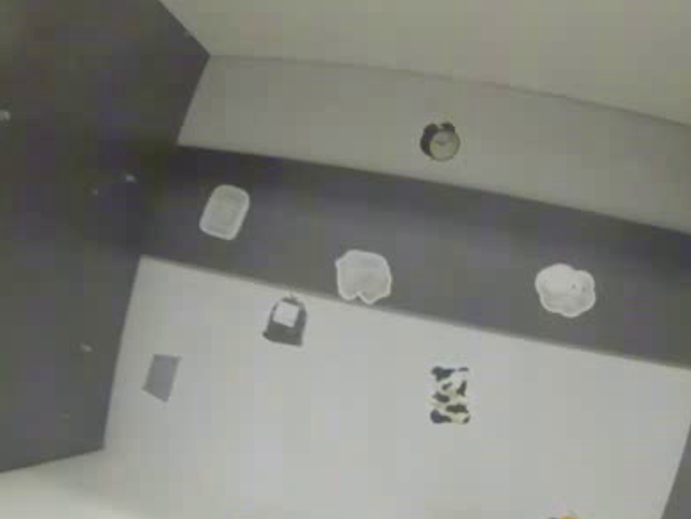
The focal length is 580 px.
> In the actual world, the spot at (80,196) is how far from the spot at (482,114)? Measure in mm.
Around 356 mm.
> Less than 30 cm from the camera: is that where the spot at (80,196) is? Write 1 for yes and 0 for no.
0
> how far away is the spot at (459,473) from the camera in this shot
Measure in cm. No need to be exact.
It's 44 cm away.
